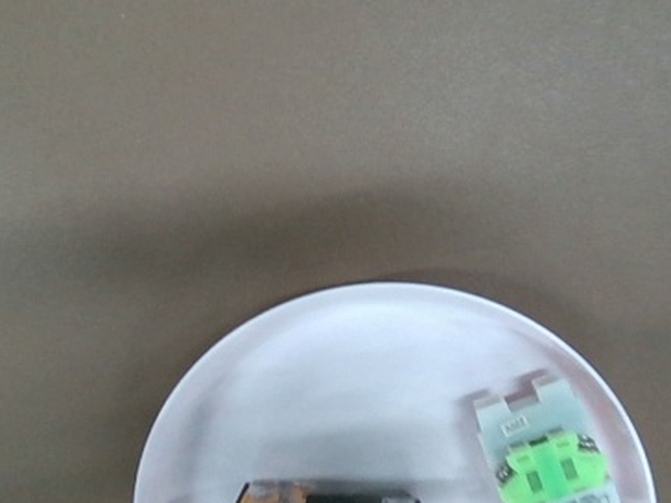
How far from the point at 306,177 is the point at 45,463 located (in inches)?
5.86

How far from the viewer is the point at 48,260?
263 mm

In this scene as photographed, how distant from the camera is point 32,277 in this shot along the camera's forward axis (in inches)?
10.41

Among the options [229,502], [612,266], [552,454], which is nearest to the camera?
[552,454]

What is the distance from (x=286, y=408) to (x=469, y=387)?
66 mm

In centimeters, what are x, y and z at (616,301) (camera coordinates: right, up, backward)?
(9.9, -1.7, -24.5)

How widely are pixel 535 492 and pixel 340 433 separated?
0.073 meters

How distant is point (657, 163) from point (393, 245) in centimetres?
9.4

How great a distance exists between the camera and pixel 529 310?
249 mm

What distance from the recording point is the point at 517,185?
244mm

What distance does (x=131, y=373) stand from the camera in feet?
0.871

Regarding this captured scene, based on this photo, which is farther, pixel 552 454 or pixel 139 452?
pixel 139 452

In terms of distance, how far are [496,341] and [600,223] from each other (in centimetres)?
5.4

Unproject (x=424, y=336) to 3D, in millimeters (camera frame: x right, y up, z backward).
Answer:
(32, -30, -249)

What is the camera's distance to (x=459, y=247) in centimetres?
24.9

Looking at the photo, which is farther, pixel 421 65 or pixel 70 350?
pixel 70 350

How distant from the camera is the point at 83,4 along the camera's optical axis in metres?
0.251

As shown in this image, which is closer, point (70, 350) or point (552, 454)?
point (552, 454)

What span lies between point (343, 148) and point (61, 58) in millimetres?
102

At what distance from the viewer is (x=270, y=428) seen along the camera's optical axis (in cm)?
26.0

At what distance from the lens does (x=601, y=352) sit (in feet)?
0.814

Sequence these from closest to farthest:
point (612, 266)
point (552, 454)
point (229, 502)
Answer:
point (552, 454) < point (612, 266) < point (229, 502)

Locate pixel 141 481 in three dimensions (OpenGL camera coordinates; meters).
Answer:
(-0.068, -0.081, -0.250)
